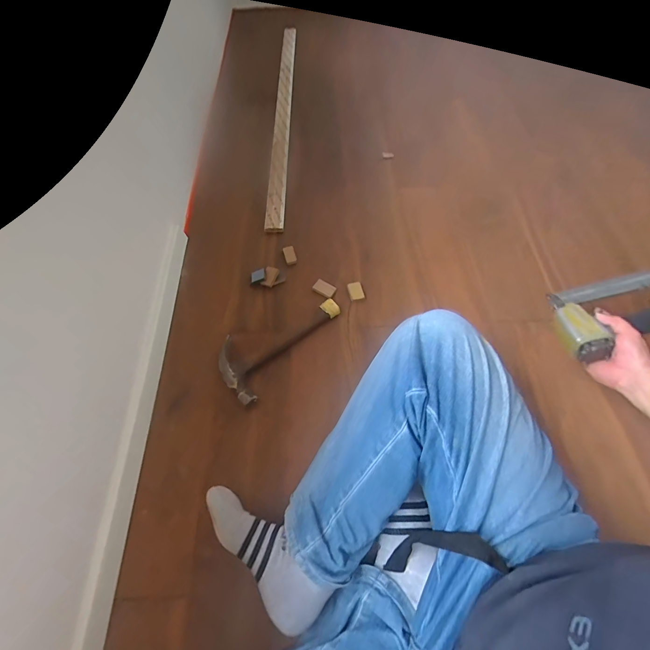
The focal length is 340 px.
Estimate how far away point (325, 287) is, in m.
0.77
